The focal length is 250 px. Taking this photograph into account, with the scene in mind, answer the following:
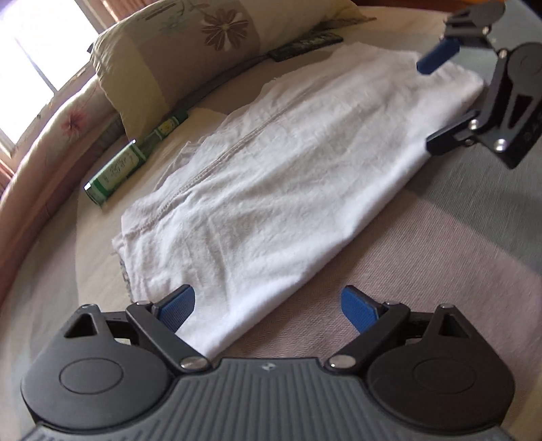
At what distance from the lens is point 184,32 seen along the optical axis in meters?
0.38

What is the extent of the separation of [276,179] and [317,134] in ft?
0.21

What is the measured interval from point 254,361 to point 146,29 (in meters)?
0.61

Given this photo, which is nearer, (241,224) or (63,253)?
(241,224)

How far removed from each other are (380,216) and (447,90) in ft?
0.62

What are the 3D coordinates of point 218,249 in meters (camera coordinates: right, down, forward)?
(-0.043, 0.018, 0.218)

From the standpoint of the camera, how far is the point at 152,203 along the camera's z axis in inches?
11.88

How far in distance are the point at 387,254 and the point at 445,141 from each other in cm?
8.9

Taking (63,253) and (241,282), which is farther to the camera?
(63,253)

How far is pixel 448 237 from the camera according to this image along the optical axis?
142mm

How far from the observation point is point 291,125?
26.9 centimetres

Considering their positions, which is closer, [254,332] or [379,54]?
[254,332]

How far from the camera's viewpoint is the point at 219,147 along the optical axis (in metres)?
0.30

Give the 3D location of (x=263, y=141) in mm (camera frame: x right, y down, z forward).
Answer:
(-5, -99, 276)

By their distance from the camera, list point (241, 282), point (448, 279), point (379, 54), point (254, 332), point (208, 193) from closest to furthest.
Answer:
point (448, 279), point (254, 332), point (241, 282), point (208, 193), point (379, 54)

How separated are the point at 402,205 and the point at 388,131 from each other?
0.08 m

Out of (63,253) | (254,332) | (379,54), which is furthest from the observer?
(63,253)

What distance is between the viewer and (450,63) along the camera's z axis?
0.694 ft

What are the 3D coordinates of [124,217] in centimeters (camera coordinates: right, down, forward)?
(-20.2, -1.6, 31.5)

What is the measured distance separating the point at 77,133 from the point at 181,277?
60.0 cm

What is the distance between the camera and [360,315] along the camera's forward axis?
0.11 metres

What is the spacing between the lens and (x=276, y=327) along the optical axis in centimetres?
16.1

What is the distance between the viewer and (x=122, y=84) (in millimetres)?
394
